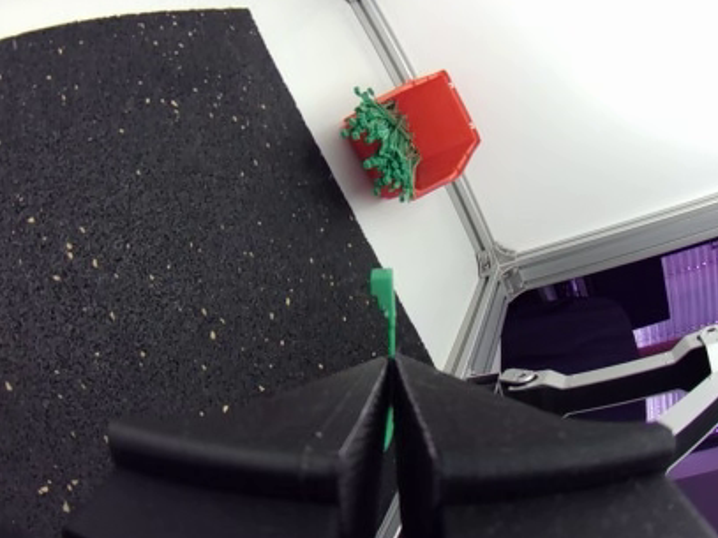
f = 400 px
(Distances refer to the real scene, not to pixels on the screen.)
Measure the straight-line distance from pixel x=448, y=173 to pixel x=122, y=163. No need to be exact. 41 centimetres.
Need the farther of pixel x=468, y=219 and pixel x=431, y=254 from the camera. Pixel x=468, y=219.
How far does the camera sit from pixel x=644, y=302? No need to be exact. 169 centimetres.
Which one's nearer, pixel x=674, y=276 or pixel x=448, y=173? Pixel x=448, y=173.
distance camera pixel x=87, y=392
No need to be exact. 21 centimetres.
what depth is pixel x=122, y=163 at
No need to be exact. 27 centimetres.
